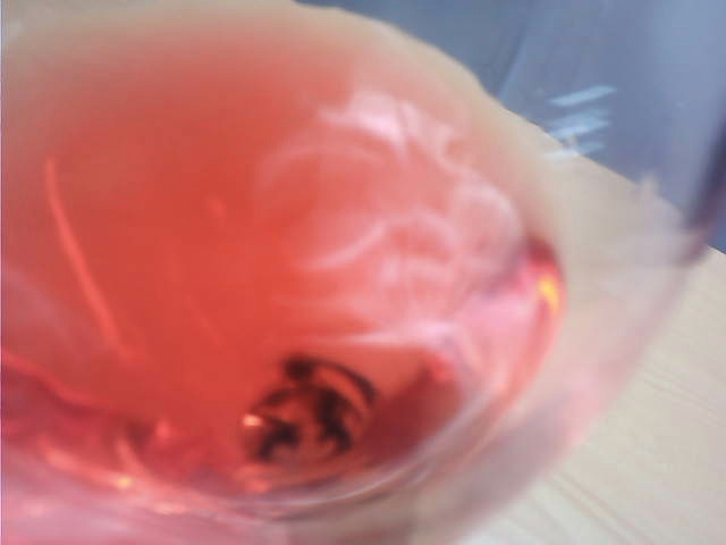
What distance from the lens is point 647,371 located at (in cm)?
32.3

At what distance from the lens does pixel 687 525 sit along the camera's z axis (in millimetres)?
250

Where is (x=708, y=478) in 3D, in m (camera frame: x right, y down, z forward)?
(0.181, 0.111, 0.275)

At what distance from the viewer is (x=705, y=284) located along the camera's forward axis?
0.421 m

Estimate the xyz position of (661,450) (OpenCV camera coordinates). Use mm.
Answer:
(158, 97, 281)

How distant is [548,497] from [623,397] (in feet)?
0.308

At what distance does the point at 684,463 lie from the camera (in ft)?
0.912

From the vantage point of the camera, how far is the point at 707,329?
0.375m

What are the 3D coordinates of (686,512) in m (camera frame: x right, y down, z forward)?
(0.157, 0.120, 0.256)

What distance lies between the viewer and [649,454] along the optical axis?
27.5 centimetres

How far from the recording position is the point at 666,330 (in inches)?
14.17

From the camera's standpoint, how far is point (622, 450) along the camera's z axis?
0.273 m

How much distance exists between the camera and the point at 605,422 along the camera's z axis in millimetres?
283

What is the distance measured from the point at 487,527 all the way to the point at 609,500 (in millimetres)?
70
